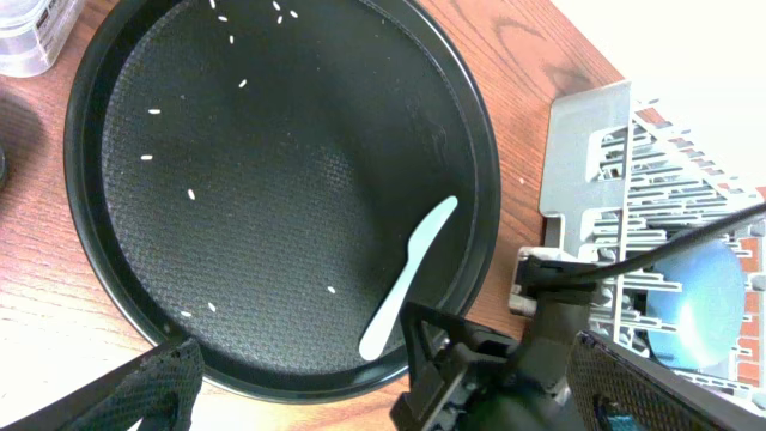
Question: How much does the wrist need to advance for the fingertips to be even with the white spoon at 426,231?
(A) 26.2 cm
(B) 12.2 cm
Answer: (A) 26.2 cm

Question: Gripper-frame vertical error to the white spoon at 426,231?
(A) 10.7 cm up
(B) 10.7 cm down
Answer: (B) 10.7 cm down

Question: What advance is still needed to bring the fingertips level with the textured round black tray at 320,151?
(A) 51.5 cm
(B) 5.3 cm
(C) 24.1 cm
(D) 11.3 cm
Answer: (C) 24.1 cm

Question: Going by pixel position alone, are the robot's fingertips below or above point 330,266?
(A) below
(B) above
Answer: (A) below

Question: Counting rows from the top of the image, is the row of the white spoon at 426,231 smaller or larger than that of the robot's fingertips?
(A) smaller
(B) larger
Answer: (A) smaller

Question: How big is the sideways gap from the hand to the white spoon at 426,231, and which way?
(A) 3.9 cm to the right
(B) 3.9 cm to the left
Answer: (A) 3.9 cm to the right

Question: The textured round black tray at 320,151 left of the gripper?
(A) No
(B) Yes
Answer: (B) Yes

